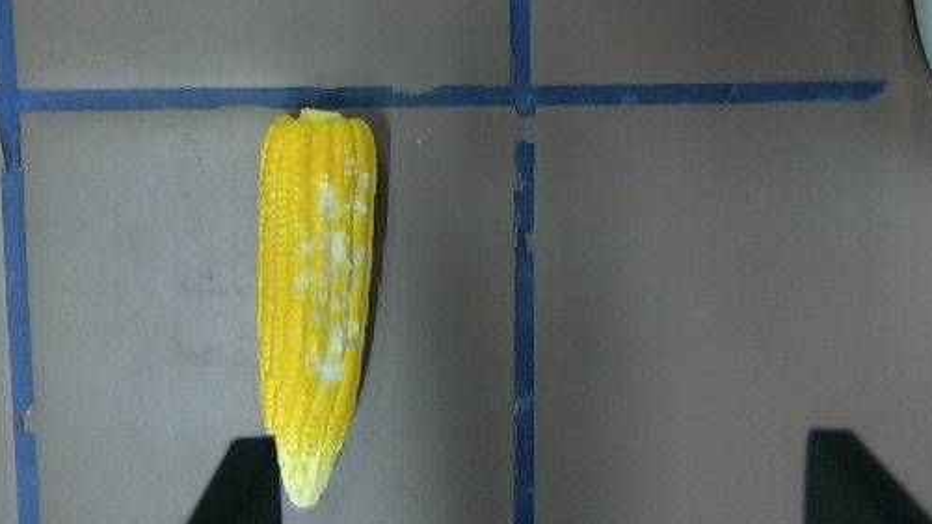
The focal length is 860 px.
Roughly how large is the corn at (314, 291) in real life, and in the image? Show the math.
Real size: about 18.7 cm
Edge pixels: (309, 504), (319, 112)
Size in the image = sqrt((319 - 309)^2 + (504 - 112)^2) = 392 px
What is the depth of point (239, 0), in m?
0.403
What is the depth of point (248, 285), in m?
0.418
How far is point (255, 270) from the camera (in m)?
0.418
